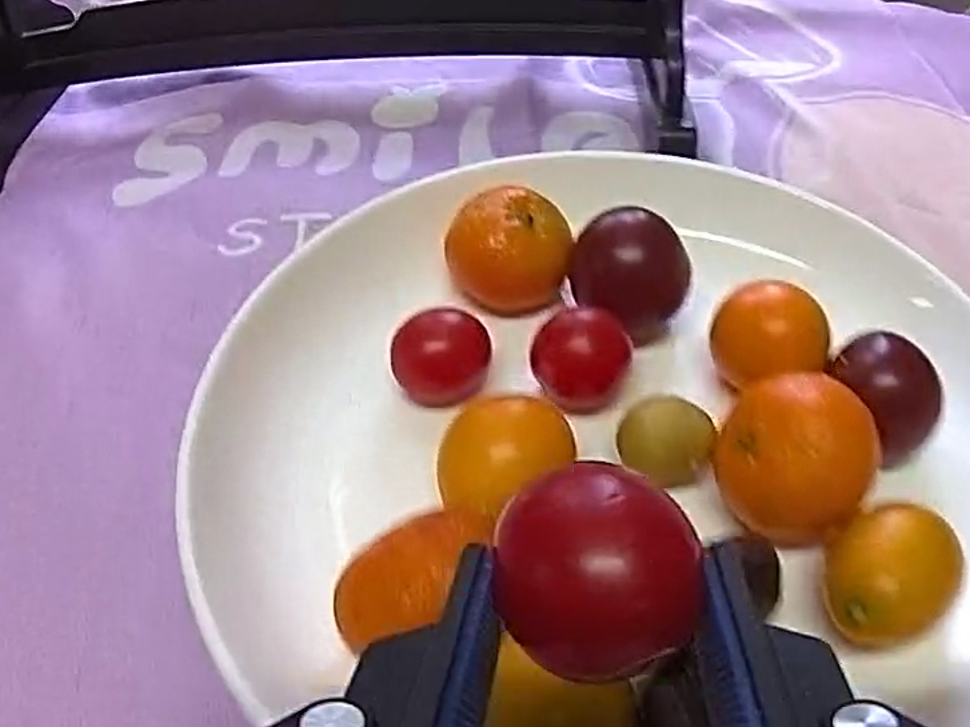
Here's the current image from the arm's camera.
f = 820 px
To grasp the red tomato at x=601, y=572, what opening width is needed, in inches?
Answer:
1.1 in
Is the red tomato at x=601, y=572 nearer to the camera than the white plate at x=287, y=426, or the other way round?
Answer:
the red tomato
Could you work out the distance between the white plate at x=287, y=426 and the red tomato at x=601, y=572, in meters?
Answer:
0.154 m
